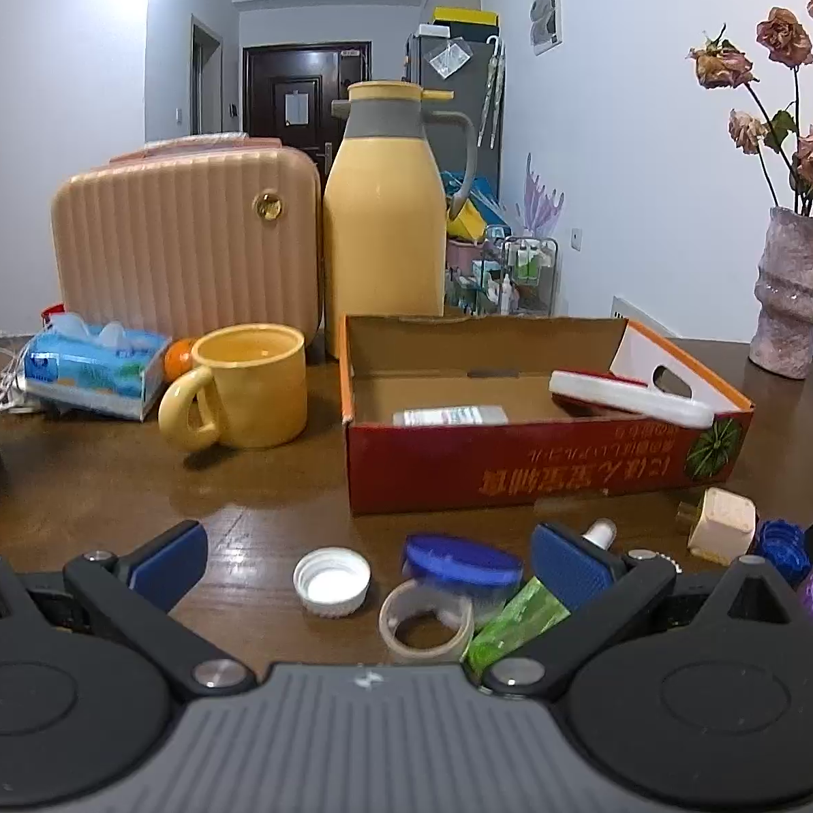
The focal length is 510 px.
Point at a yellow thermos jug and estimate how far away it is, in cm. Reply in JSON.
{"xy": [386, 192], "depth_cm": 48.8}
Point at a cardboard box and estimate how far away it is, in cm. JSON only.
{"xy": [397, 364], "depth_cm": 52.7}
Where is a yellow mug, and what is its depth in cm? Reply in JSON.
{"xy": [245, 379], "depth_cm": 37.9}
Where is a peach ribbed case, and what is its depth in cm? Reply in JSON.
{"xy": [170, 247], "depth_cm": 48.7}
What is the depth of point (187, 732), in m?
0.05
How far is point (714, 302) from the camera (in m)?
1.02
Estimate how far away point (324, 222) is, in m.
0.52
